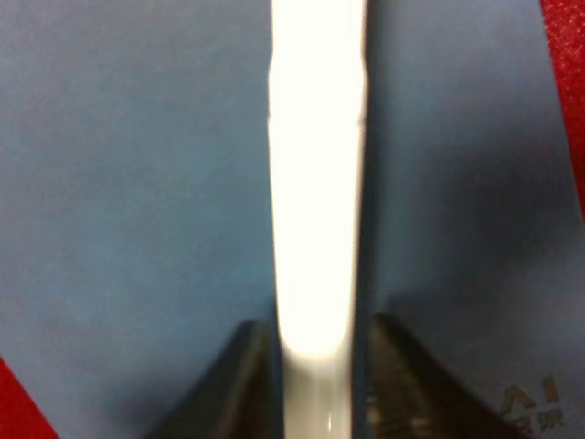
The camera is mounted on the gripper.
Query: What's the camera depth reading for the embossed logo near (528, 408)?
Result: 15.2 centimeters.
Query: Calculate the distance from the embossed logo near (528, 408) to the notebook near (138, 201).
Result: 11.6 centimeters.
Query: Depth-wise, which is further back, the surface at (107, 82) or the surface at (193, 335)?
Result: The surface at (193, 335).
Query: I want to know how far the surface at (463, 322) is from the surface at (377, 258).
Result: 2.9 centimeters.
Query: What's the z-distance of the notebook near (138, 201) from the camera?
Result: 13.3 centimeters.
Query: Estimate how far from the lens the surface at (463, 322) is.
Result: 14.2 centimeters.
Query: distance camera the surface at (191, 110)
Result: 12.4 centimeters.
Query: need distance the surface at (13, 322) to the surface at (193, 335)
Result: 4.8 centimeters.
